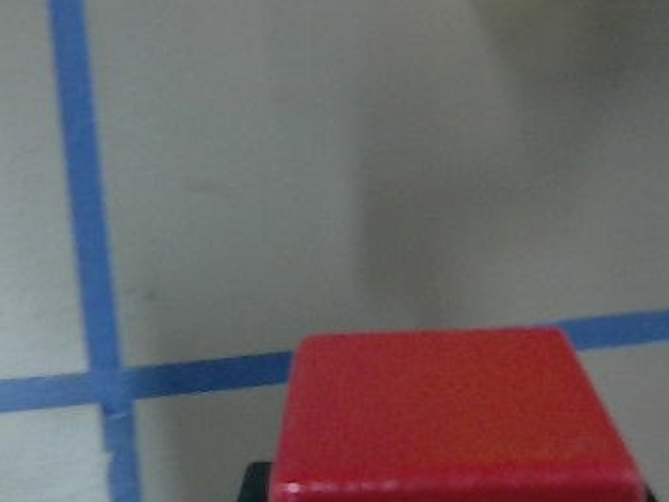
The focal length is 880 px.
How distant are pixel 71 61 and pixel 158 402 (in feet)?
0.336

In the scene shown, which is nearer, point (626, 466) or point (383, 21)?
point (626, 466)

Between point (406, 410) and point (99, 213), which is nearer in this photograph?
point (406, 410)

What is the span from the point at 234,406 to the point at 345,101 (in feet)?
0.317

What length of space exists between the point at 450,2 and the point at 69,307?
141mm

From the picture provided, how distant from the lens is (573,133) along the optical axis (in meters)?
0.252

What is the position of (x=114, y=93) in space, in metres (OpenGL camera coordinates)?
(-0.062, 0.045, -0.249)

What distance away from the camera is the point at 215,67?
0.814 ft

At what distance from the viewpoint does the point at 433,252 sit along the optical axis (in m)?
0.259

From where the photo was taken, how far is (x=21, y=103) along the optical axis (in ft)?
0.820

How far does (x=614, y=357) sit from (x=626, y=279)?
0.95 inches

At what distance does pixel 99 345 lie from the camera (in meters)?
0.264

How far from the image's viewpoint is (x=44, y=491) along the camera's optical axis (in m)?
0.272

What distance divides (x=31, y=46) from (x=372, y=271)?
0.116m

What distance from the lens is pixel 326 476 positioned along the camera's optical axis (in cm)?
12.2

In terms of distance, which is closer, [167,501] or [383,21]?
[383,21]

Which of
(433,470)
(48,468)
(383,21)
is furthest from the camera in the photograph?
(48,468)

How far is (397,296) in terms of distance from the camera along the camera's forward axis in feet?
0.857

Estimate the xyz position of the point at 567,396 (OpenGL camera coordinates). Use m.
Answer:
(0.037, -0.023, -0.139)

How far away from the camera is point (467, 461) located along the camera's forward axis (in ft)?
0.405

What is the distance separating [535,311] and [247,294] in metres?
0.086

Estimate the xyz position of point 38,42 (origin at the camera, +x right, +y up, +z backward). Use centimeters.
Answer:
(-8.3, 5.9, -24.7)

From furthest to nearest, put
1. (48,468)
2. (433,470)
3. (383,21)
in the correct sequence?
(48,468) > (383,21) > (433,470)
